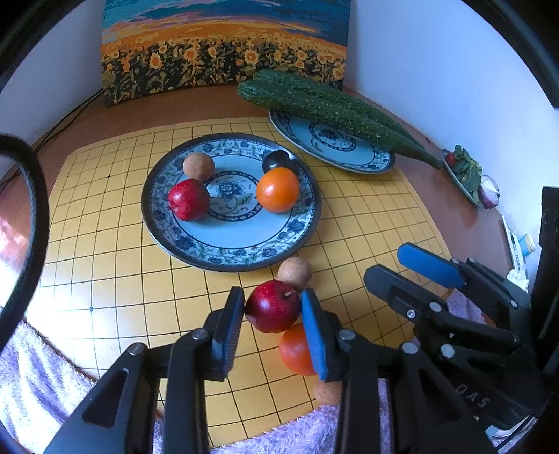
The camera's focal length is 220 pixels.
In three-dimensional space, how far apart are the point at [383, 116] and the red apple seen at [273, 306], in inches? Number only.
11
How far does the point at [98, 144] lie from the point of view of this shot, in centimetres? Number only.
19
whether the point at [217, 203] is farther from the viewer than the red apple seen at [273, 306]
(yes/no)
yes
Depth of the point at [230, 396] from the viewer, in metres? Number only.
0.11
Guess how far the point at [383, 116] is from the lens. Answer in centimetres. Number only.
23
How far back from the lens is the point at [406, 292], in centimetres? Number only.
10
